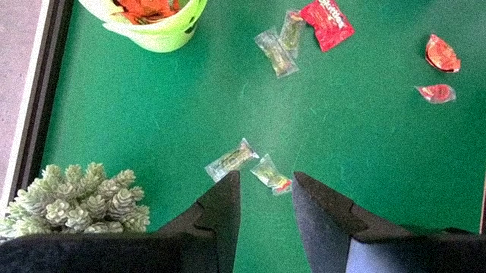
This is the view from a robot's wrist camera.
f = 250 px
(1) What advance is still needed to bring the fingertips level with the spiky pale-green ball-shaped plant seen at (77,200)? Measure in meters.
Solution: approximately 0.125 m
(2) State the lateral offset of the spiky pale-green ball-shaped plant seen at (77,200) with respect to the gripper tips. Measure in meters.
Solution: left by 0.190 m
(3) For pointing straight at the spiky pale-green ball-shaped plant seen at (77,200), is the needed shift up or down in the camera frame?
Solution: down
